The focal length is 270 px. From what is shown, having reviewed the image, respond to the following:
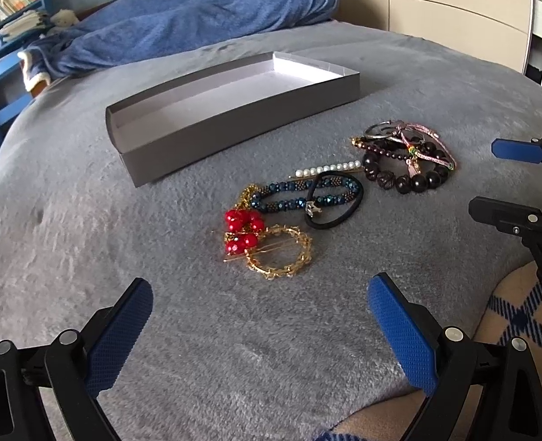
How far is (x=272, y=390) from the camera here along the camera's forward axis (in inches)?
4.12

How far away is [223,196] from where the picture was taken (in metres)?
0.203

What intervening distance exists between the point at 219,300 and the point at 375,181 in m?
0.145

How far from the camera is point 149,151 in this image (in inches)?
7.95

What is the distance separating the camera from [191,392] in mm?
105

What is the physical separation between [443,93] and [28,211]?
1.950 feet

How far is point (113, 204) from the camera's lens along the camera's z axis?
0.208 meters

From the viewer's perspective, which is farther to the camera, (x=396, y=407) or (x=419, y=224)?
(x=419, y=224)

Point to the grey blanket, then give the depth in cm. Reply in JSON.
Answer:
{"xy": [41, 265], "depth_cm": 16.0}

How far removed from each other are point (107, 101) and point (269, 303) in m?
0.534

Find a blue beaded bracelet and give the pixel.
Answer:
(296,194)

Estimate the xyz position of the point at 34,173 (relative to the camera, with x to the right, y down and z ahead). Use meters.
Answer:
(-0.326, -0.059, 0.264)

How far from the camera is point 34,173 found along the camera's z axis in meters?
0.264

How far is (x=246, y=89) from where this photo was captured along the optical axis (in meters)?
0.361

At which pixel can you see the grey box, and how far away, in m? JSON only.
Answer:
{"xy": [217, 133], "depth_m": 0.231}

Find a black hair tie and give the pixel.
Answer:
(338, 203)

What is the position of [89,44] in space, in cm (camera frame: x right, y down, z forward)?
(-69.2, -66.2, 69.6)

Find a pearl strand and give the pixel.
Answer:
[321, 169]

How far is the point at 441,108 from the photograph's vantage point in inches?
11.47

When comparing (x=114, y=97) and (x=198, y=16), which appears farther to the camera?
(x=198, y=16)

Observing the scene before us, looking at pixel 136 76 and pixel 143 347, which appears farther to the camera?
pixel 136 76

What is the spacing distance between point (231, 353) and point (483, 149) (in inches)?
11.83
